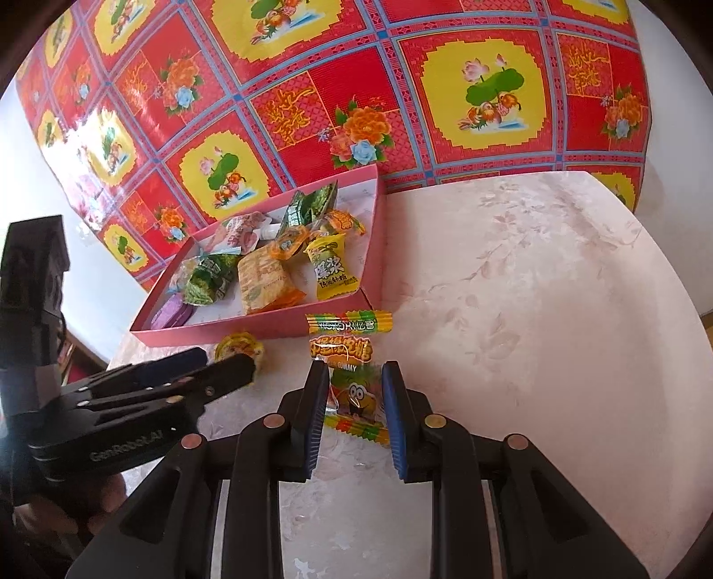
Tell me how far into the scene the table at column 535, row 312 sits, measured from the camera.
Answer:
That's 12.5 cm.
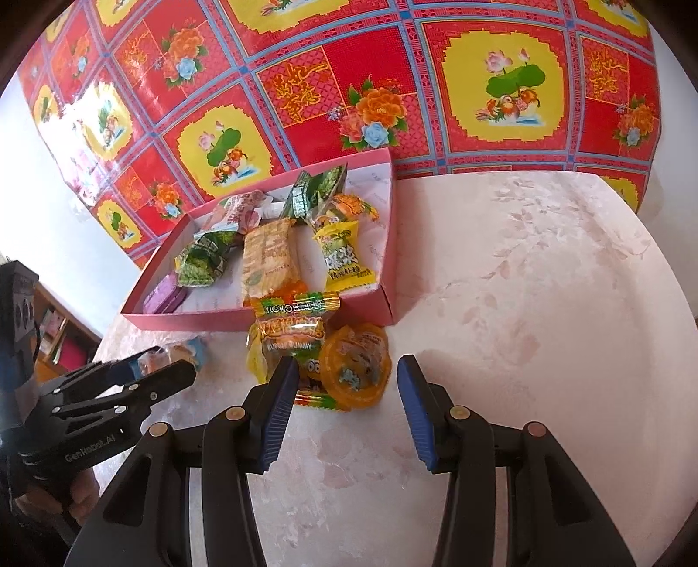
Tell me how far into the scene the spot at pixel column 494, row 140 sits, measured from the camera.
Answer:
That's 19.3 cm.
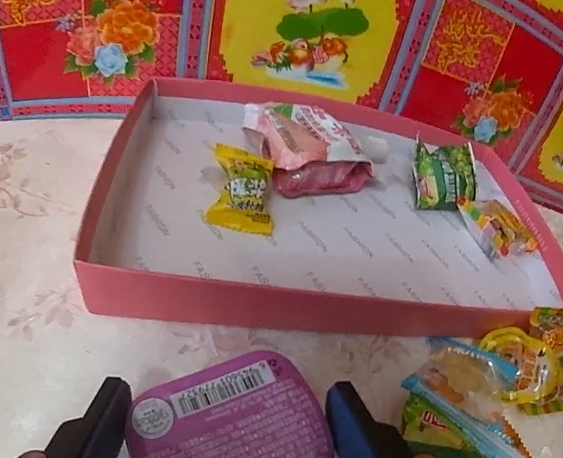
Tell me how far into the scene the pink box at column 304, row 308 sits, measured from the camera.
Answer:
That's 14.1 cm.
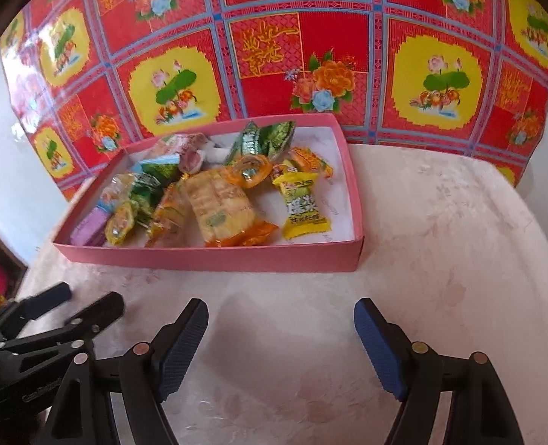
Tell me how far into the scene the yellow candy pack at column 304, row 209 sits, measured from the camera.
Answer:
That's 15.1 cm.
